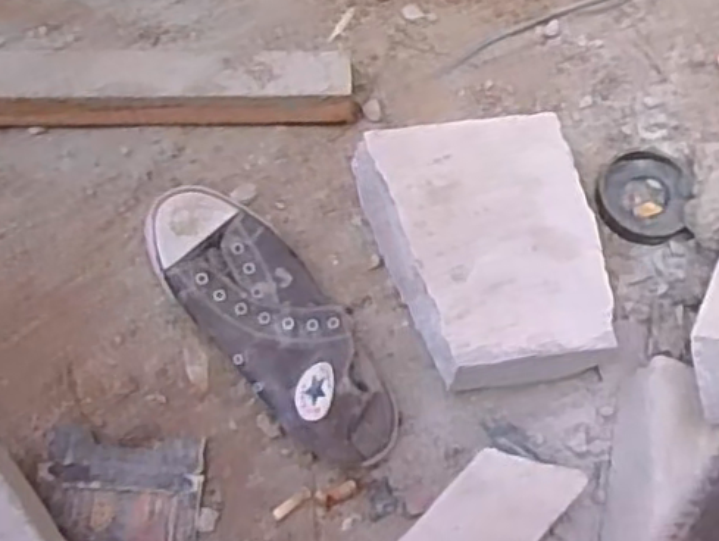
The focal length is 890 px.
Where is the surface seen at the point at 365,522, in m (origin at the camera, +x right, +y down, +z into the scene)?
(0.005, 0.192, 0.674)

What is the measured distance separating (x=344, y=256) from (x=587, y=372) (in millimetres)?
222

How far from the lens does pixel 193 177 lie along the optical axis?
777mm

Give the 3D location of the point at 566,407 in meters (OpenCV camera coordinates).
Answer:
(0.165, 0.109, 0.702)

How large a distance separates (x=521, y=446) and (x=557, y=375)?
0.204ft

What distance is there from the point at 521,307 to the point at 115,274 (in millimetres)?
332

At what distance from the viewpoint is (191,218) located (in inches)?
27.98

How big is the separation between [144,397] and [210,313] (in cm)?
8.4

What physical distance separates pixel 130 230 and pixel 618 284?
1.344ft

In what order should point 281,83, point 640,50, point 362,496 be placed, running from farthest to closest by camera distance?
point 640,50 → point 281,83 → point 362,496

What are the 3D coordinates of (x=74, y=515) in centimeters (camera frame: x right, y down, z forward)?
(-21.1, 18.1, 65.8)

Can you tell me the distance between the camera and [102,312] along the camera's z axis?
726 mm

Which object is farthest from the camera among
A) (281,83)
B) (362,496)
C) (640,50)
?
(640,50)

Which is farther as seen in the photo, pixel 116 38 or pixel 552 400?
pixel 116 38

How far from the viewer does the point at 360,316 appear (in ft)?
2.42

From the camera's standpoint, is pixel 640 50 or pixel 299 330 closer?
pixel 299 330

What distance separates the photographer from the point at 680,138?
2.664ft

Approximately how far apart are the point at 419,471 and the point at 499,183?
232 mm

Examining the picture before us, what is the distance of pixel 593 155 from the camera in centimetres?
79.3

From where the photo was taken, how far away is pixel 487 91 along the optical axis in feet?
2.69

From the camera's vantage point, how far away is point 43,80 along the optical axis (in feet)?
2.48

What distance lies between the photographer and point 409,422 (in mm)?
700

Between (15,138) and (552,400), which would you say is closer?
(552,400)
